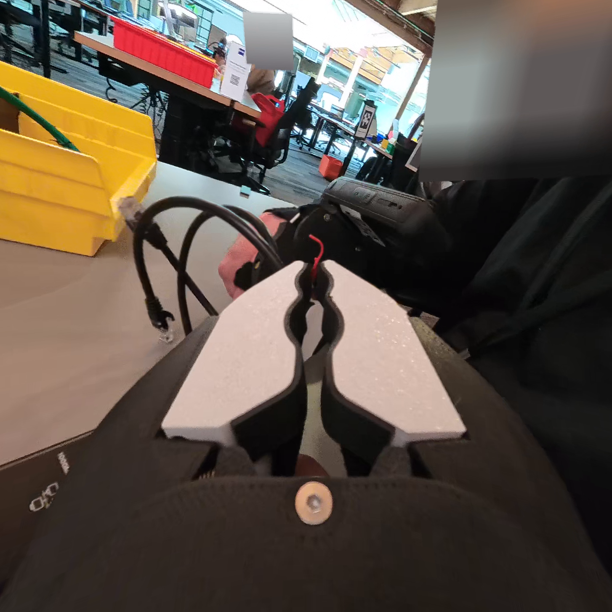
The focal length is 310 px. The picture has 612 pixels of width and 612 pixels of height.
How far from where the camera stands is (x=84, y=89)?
3394 millimetres

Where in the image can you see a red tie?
(322, 248)

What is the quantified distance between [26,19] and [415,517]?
501.1 centimetres

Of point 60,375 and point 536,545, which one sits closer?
point 536,545

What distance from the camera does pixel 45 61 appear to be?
2598mm

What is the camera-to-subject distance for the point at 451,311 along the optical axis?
1.099 feet

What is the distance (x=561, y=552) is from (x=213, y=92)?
67.99 inches

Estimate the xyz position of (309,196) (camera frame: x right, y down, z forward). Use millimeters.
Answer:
(40, -1287, 3505)

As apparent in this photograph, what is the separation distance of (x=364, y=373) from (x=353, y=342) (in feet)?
0.037

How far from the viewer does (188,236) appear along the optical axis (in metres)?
0.231

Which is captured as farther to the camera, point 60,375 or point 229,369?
point 60,375

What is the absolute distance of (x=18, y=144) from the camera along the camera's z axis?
22.6 centimetres

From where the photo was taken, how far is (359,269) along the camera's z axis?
9.98 inches

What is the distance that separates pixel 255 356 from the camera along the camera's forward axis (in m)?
0.082

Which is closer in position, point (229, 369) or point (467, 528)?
point (467, 528)

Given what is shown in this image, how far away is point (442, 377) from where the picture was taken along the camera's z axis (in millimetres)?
75

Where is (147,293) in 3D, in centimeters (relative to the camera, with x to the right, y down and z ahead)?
(-10.4, -0.9, 20.7)

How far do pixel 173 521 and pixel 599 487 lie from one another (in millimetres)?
234
